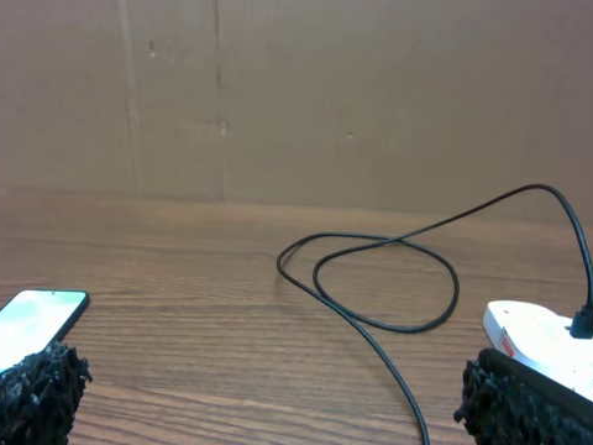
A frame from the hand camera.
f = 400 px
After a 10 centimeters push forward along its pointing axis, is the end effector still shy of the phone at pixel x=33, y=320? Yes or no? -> Yes
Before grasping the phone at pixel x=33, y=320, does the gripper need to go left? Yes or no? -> Yes
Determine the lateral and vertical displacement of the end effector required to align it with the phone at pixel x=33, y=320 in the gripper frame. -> 22.9 centimeters to the left, then 16.6 centimeters down
